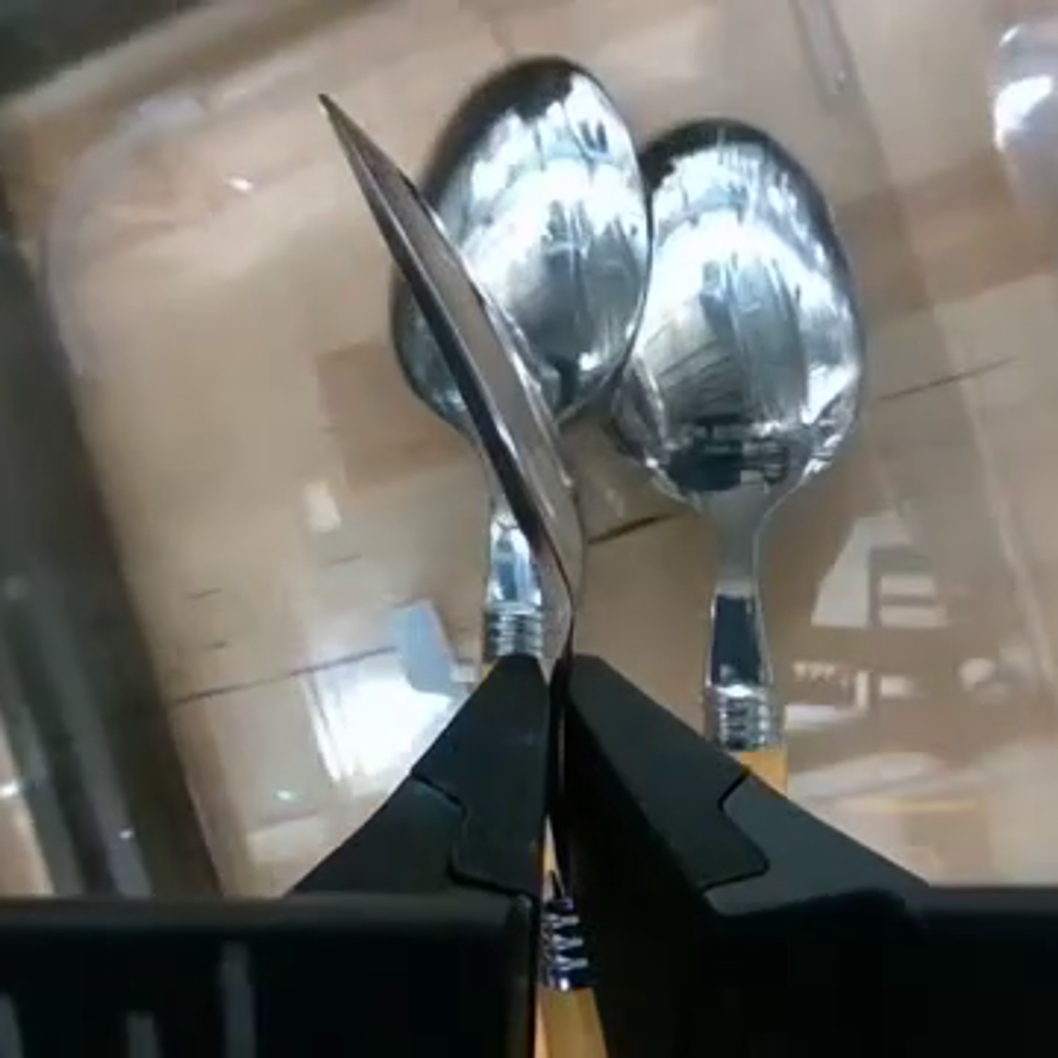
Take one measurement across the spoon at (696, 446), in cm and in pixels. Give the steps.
Real size ≈ 3.1 cm
Endpoints: (615, 436), (831, 463)
Size in pixels = √((831 - 615)² + (463 - 436)²) = 218 px
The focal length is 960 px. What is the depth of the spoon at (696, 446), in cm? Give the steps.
Distance = focal length × real size / size in pixels = 960 × 3.1 / 218 = 13.7 cm
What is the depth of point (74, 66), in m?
0.173
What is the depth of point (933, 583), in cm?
14.9
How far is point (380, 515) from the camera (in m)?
0.168
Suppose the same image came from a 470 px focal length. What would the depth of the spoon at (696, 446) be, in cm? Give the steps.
Distance = focal length × real size / size in pixels = 470 × 3.1 / 218 = 6.7 cm
